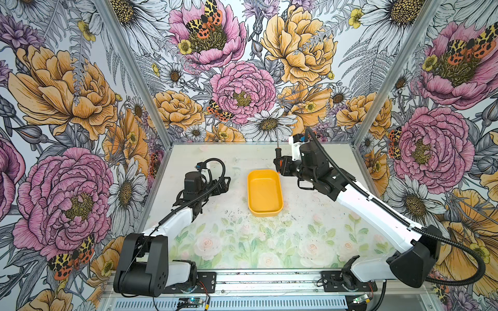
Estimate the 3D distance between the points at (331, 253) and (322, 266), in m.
0.069
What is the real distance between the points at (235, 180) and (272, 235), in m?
0.348
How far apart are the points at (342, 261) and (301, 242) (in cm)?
17.2
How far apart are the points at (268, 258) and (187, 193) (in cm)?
43.0
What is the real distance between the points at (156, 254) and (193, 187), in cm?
27.7
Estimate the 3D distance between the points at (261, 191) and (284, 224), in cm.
20.2
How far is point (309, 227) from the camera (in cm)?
89.7
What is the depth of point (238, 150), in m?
1.215
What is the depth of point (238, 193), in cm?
102.3
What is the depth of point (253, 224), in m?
0.904
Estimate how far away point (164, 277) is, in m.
0.457
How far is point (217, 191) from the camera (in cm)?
79.7
